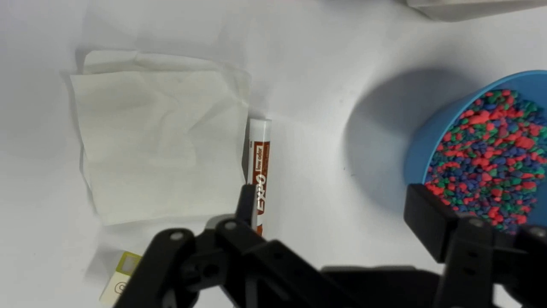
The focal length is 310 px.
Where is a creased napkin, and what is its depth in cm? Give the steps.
Position in the image: (162, 141)
Endpoints: (80, 139), (244, 130)
Size in pixels = sqrt((244 - 80)**2 + (139 - 130)**2) = 164 px
Physical size ~ 12.2 cm
Distance = focal length * physical size / size in pixels = 310 * 12.2 / 164 = 23.1 cm
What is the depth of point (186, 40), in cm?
23.6
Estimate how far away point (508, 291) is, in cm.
11.8
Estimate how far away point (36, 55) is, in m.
0.22
